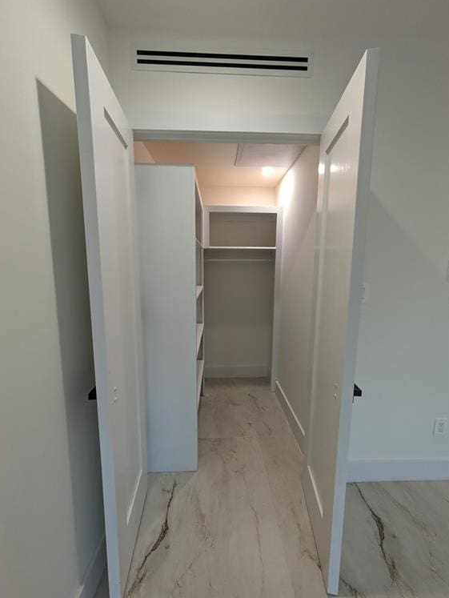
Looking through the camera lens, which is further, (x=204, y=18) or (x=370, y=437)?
(x=370, y=437)

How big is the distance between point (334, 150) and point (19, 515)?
173 cm

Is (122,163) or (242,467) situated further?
(242,467)

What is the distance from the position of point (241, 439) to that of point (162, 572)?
1012 mm

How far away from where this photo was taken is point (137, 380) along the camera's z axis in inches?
54.9

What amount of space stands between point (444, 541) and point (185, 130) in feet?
8.49

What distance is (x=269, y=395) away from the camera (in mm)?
2820

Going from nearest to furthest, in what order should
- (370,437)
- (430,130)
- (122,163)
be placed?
(122,163)
(430,130)
(370,437)

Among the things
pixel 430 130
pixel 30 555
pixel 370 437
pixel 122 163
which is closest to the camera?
pixel 30 555

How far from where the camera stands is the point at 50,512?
0.84 metres

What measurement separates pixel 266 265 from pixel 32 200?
261 centimetres

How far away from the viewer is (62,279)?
91 centimetres

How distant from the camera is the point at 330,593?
1.11m

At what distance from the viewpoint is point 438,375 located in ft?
5.40

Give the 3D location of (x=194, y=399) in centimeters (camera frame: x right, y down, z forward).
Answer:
(-21, 68, 171)

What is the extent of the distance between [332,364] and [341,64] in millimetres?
1588

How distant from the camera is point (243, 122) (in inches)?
53.9

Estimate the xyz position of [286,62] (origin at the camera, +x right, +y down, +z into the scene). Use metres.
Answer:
(0.33, -1.27, 1.34)

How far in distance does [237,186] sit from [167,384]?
2.44 metres

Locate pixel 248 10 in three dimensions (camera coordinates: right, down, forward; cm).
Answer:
(11, -137, 119)

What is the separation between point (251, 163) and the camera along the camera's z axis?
7.62 ft

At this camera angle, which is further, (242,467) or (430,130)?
(242,467)

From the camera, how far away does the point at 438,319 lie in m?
1.60
